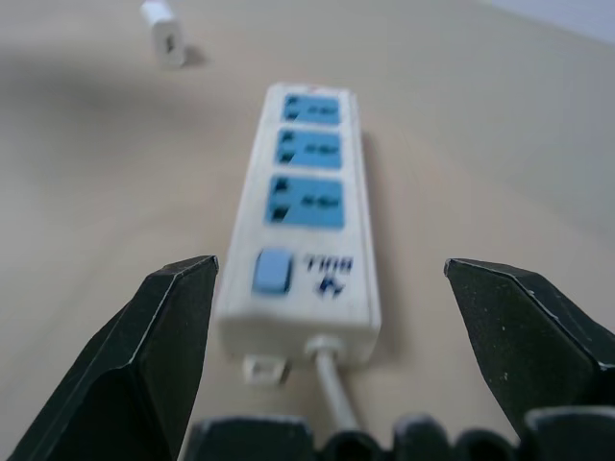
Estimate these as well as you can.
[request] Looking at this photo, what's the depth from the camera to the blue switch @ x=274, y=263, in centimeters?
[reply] 14.4 cm.
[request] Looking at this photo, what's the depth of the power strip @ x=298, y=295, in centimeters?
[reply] 13.8 cm.
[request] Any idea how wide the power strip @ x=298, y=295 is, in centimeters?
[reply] 5.9 cm.
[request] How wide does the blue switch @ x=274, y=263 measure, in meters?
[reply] 0.013 m.
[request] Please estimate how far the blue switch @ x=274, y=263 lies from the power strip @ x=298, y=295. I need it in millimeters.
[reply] 16 mm.
